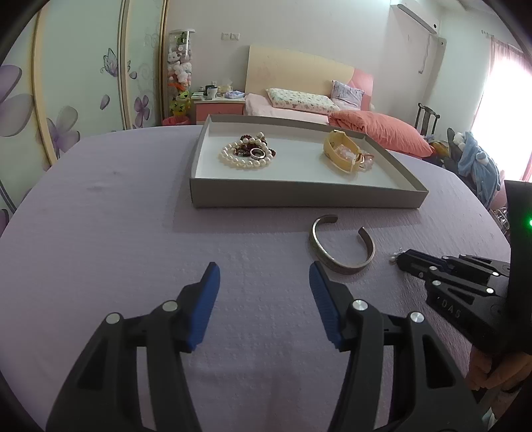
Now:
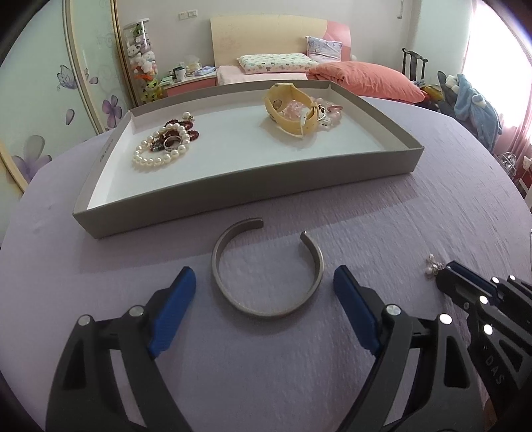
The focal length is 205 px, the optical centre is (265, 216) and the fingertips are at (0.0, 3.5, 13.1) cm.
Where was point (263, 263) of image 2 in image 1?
[339, 243]
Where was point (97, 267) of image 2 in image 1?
[200, 230]
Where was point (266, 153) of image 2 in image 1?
[329, 178]
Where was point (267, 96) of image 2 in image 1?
[327, 138]
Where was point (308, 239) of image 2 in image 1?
[365, 232]
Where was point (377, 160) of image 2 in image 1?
[399, 194]
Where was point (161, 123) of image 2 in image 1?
[236, 135]
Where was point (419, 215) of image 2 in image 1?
[423, 235]
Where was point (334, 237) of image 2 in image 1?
[375, 236]
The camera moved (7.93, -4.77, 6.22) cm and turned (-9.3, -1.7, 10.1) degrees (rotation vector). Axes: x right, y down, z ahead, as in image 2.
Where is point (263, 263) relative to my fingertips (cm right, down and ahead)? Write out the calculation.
Same point in image 1: (339, 243)
Lens distortion: too large to triangulate
Depth: about 12.5 cm
Right of the camera = (x - centre x) * depth / focal length = (263 - 265) * 12.5 / 205 = -0.1 cm
Down from the camera = (y - centre y) * depth / focal length = (263 - 216) * 12.5 / 205 = 2.9 cm
From the fingertips = (right, down, depth) - fingertips = (-0.1, 2.9, 12.5) - (0.0, 3.5, 13.1) = (-0.1, -0.6, -0.6) cm
If I closed now, would that point be between the fingertips? yes
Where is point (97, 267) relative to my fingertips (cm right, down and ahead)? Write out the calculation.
Same point in image 1: (200, 230)
Lens distortion: too large to triangulate
Depth: about 11.8 cm
Right of the camera: about -13.3 cm
Down from the camera: about 4.0 cm
From the fingertips = (right, down, depth) - fingertips = (-13.3, 4.0, 11.8) - (0.0, 3.5, 13.1) = (-13.3, 0.5, -1.3) cm
If I closed now, would that point be between the fingertips? no
